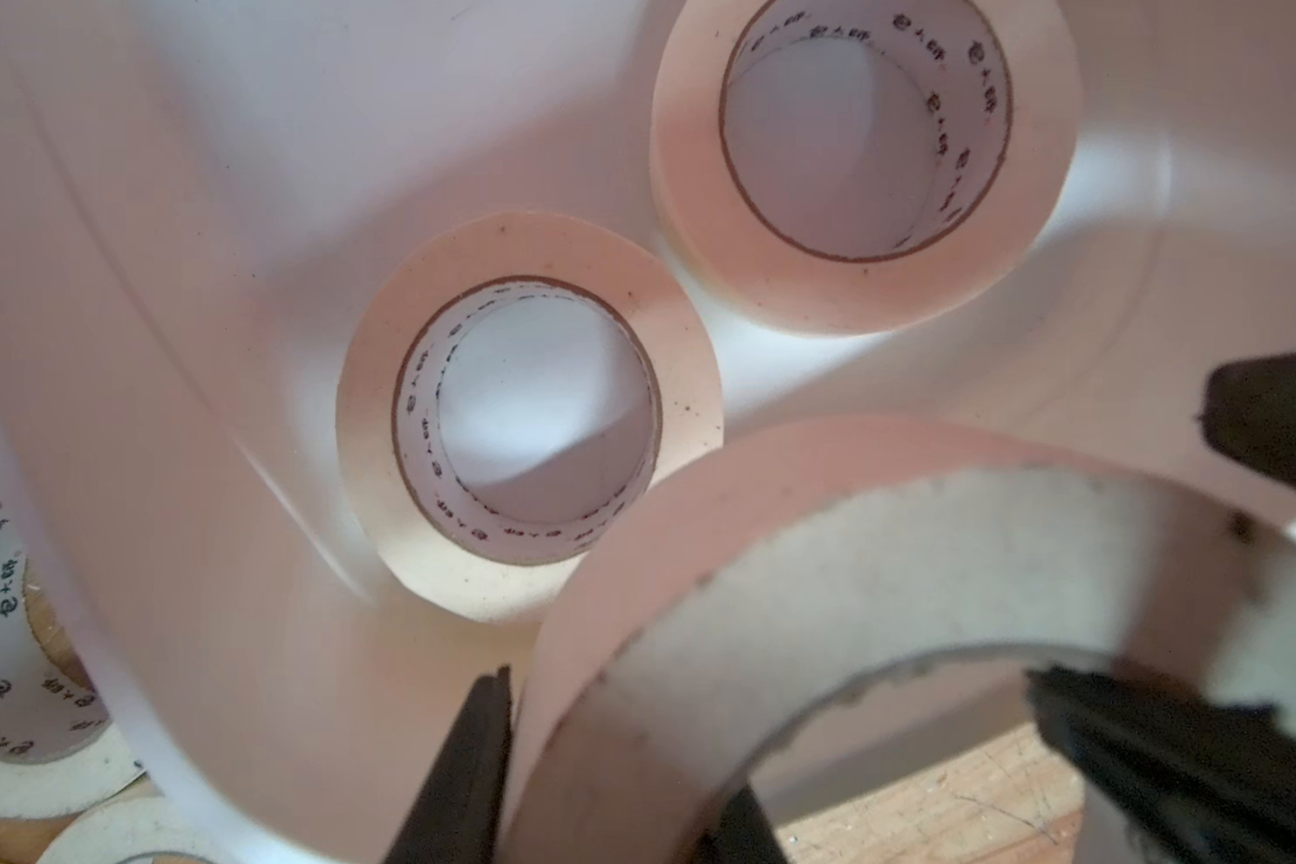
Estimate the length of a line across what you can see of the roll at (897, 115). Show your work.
Actual size ≈ 10.6 cm
Endpoints: (654, 100), (1078, 127)
Size in pixels = √((1078 - 654)² + (127 - 100)²) = 425 px
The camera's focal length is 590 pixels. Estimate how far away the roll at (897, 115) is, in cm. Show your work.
Depth = focal length × actual size / size in pixels = 590 × 10.6 / 425 = 14.7 cm
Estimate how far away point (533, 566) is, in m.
0.164
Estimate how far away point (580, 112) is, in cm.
18.7
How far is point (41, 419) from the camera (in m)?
0.134
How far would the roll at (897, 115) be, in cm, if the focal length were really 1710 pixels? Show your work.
Depth = focal length × actual size / size in pixels = 1710 × 10.6 / 425 = 42.6 cm
